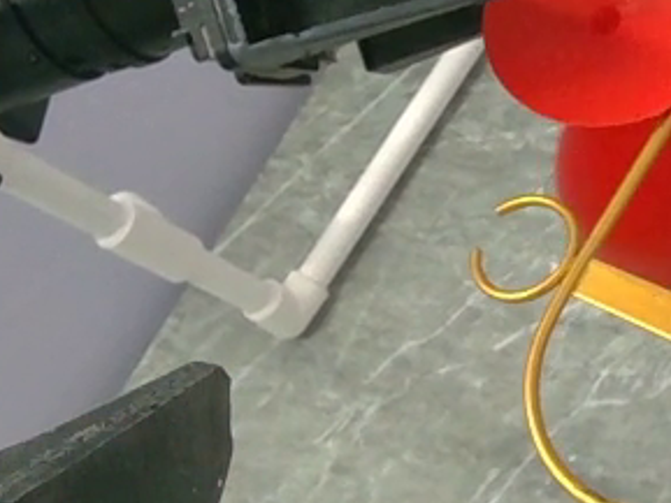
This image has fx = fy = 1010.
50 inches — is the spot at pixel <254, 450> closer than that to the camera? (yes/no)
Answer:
Yes.
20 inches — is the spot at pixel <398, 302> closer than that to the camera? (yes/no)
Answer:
No.
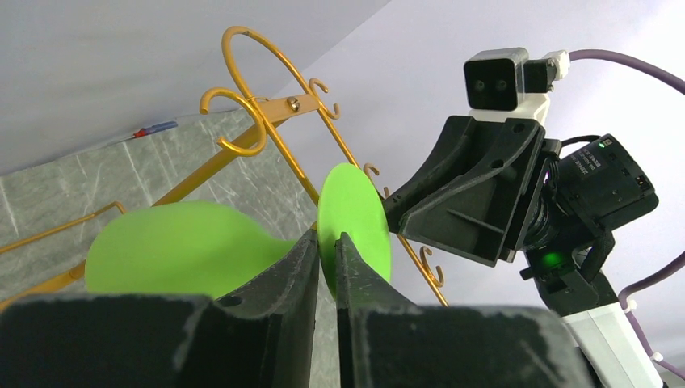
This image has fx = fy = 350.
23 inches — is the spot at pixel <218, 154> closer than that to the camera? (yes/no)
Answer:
Yes.
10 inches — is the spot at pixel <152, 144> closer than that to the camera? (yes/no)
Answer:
No.
